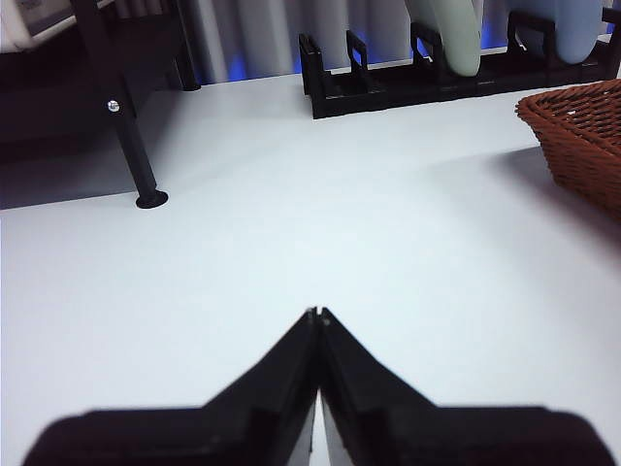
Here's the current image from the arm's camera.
[INFO] distance camera to the spot at pixel (484, 69): 602 mm
[INFO] the spot at pixel (81, 354) camera range: 266 mm
[INFO] depth to the spot at pixel (41, 332): 283 mm
[INFO] the spot at pixel (201, 270) depth (from camera): 324 mm
[INFO] far object the spot at pixel (322, 129) vs the spot at pixel (589, 333): the spot at pixel (322, 129)
[INFO] the spot at pixel (452, 284) depth (from camera): 290 mm
